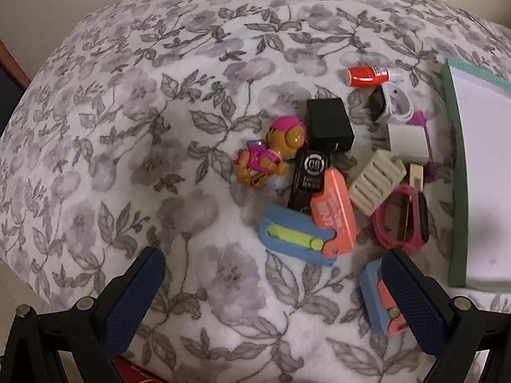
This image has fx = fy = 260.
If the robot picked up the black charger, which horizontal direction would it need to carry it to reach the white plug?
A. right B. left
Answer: A
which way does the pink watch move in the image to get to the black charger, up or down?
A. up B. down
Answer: A
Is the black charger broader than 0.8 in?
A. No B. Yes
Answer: B
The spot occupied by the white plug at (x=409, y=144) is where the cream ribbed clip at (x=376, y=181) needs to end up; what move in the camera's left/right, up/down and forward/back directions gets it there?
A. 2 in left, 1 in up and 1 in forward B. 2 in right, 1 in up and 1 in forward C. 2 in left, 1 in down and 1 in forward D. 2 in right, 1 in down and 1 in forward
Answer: B
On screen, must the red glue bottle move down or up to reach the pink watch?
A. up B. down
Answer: B
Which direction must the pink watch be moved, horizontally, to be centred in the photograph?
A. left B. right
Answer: A
